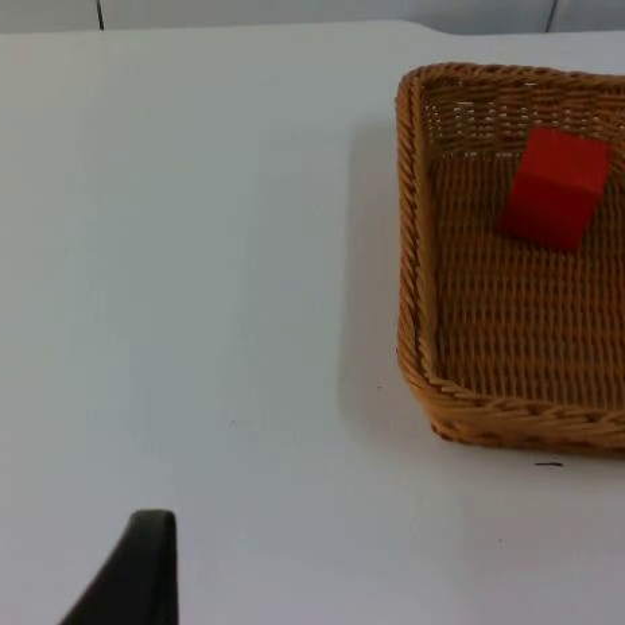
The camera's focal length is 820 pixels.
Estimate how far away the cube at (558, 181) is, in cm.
48.9
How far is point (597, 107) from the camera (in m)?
0.56
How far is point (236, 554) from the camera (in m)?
0.41
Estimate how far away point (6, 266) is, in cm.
54.8
